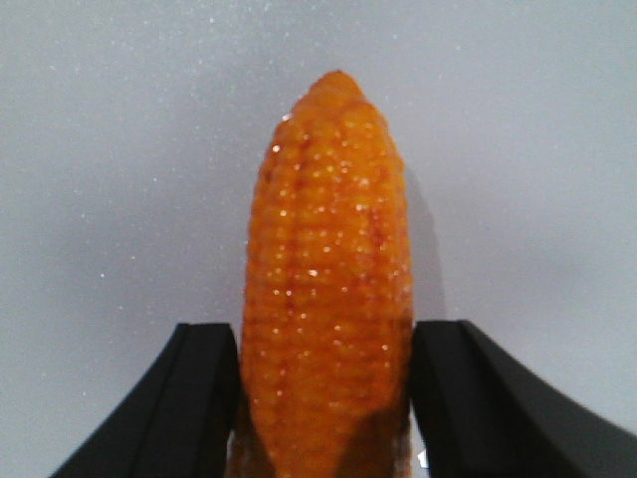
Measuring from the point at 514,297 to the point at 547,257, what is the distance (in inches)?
0.56

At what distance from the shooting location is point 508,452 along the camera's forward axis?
0.078 metres

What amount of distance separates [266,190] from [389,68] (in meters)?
0.055

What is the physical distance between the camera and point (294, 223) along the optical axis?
104 millimetres

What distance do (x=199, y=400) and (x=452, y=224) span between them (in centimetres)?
8.4

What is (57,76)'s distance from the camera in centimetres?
14.8

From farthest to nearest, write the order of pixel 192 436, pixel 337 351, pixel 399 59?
pixel 399 59 > pixel 337 351 > pixel 192 436

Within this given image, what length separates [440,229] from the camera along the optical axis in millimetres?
138

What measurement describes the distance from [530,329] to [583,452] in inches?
2.87

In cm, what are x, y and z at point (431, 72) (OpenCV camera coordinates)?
(3.2, -4.3, 13.6)

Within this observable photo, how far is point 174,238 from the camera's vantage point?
14.7 centimetres

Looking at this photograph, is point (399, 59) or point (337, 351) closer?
point (337, 351)

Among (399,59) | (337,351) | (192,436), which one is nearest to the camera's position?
(192,436)

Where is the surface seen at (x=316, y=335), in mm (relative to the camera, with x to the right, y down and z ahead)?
(0, 22, 100)

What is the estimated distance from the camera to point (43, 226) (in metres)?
0.151

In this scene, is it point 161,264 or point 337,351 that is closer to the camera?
point 337,351

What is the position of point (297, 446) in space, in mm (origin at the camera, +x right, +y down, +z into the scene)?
(-4, 44, 99)

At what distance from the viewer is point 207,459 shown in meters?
0.082

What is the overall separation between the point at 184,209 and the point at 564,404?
0.357 feet

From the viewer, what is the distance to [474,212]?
137 millimetres

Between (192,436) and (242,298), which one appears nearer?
(192,436)

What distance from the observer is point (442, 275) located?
0.456 ft

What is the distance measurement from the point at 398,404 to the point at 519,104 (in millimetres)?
86
